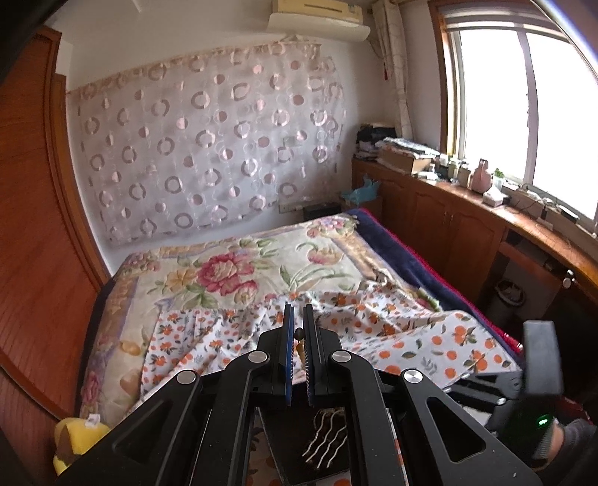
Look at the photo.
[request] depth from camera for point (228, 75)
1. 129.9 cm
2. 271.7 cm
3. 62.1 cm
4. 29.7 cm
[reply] 1
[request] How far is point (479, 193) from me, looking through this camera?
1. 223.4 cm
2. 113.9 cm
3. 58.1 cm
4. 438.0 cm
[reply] 2
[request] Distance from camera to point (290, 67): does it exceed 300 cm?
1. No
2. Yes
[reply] 1
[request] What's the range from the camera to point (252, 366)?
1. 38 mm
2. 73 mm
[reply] 2
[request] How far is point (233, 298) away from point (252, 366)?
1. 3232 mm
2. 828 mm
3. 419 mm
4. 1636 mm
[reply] 2
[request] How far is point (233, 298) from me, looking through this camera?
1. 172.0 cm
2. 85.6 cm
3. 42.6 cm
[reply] 2
